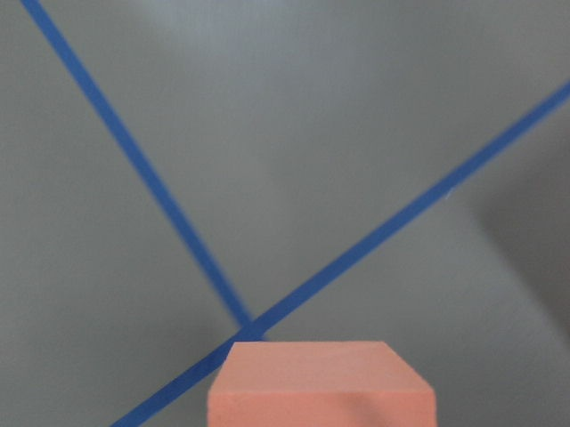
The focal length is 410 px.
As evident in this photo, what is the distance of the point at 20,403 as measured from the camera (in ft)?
0.787

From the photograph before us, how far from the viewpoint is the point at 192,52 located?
288mm

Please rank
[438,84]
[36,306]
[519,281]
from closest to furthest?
1. [36,306]
2. [519,281]
3. [438,84]

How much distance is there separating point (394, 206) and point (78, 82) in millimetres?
228

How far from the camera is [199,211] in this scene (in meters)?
0.268

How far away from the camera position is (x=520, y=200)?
0.941 feet

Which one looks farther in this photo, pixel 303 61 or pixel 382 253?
pixel 303 61

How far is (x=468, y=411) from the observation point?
0.259 metres

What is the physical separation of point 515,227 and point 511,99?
95mm

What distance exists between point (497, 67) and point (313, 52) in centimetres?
13.6

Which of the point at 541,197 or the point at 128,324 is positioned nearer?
the point at 128,324

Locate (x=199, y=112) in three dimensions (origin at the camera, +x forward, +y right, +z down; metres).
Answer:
(0.280, -0.058, -0.070)

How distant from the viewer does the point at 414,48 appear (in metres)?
0.302

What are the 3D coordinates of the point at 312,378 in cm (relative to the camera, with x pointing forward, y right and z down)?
(10.4, 0.7, 4.1)

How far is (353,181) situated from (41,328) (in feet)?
0.708

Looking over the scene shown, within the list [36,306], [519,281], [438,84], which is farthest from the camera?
[438,84]

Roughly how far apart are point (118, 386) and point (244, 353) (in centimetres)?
16.3

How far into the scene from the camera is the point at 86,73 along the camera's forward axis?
279mm

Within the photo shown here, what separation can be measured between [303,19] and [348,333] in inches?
8.72

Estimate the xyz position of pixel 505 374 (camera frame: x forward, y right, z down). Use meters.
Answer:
(0.265, 0.142, 0.102)

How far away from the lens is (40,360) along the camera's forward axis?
245 millimetres

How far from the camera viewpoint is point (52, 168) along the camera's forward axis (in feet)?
0.872

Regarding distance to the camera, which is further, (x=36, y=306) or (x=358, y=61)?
(x=358, y=61)
